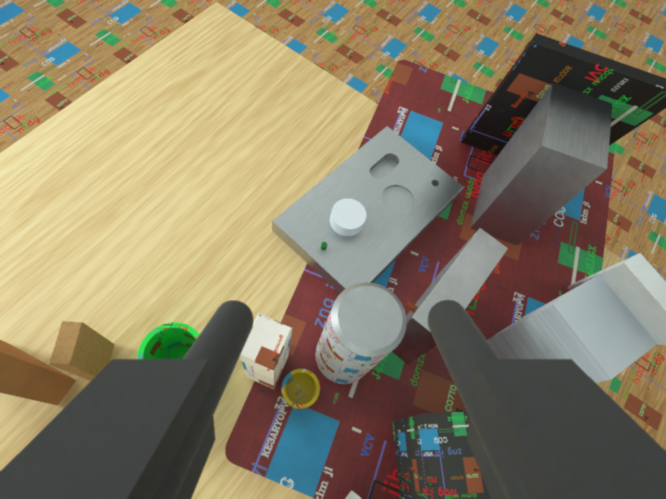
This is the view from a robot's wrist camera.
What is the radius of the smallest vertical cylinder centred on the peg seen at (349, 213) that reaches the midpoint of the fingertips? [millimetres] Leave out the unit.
180
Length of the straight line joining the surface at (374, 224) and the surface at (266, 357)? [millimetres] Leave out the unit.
205
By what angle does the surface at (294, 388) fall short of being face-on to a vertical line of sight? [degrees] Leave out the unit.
0
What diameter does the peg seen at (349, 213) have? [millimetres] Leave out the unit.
35
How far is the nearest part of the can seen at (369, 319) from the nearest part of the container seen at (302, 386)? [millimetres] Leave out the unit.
8
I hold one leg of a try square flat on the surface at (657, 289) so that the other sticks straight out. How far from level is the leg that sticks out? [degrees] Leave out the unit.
61
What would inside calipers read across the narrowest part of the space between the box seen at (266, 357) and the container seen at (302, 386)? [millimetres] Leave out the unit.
6
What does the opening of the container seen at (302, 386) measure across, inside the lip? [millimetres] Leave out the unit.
27
